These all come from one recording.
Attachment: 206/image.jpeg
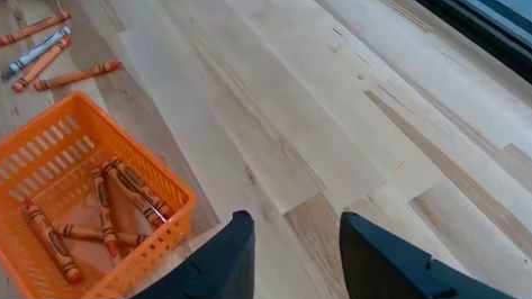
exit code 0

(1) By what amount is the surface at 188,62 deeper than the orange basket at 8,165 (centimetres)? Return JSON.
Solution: {"answer_cm": 11.3}
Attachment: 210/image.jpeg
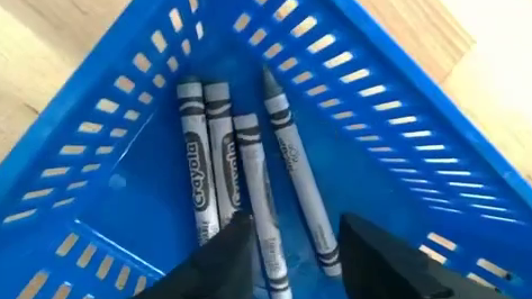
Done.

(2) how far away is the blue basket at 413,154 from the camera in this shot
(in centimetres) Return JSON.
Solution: {"answer_cm": 12.9}
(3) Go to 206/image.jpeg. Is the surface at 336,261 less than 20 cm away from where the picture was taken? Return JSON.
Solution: {"answer": false}
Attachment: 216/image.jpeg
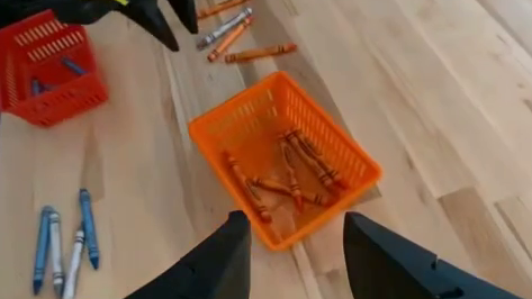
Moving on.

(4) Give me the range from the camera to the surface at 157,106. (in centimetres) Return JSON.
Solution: {"answer_cm": 44.6}
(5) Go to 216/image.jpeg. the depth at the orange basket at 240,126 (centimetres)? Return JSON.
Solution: {"answer_cm": 38.3}
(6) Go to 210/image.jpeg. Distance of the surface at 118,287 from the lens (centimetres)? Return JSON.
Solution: {"answer_cm": 13.5}
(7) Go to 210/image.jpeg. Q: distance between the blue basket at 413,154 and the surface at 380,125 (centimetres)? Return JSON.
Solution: {"answer_cm": 1.7}
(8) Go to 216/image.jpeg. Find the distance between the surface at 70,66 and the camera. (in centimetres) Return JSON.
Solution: {"answer_cm": 49.3}
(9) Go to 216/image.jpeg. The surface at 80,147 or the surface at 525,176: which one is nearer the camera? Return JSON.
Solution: {"answer": "surface at 525,176"}
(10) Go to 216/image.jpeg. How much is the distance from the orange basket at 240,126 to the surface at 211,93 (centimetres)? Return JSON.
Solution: {"answer_cm": 8.4}
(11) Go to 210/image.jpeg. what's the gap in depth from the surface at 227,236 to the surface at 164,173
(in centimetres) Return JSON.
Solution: {"answer_cm": 5.2}
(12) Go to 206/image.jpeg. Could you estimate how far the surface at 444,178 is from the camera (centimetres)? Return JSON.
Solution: {"answer_cm": 29.8}
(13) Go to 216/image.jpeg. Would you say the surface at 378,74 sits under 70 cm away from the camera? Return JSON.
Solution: {"answer": true}
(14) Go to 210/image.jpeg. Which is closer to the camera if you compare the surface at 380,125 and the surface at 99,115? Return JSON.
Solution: {"answer": "surface at 99,115"}
